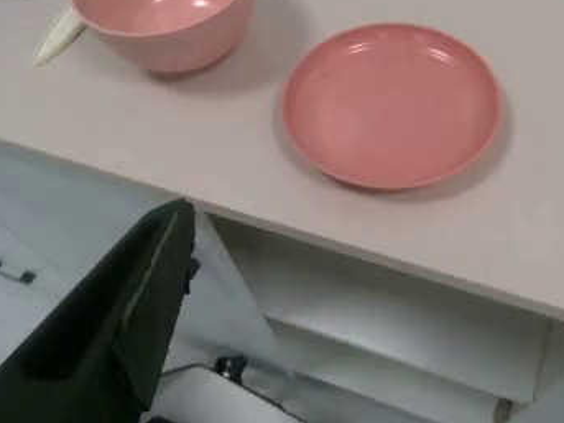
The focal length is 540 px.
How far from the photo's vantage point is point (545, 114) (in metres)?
0.419

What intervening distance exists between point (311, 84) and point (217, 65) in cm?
9.3

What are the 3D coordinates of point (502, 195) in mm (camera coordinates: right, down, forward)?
(165, -13, 386)

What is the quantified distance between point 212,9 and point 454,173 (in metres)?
0.275

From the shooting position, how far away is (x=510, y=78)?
17.52 inches

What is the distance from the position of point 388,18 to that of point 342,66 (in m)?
0.085

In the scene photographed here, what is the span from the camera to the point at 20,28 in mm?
556

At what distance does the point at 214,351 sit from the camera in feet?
3.775

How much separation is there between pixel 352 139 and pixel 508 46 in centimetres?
17.5

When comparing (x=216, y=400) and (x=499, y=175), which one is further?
(x=216, y=400)

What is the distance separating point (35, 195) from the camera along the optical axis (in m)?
0.613

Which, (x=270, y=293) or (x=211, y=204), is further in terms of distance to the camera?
(x=270, y=293)

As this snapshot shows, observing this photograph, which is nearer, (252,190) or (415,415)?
(252,190)

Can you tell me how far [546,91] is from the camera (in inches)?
17.03

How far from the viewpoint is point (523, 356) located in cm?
66.5

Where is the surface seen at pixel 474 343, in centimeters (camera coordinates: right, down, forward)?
(25.6, 17.7, 68.6)

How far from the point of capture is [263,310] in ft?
2.515

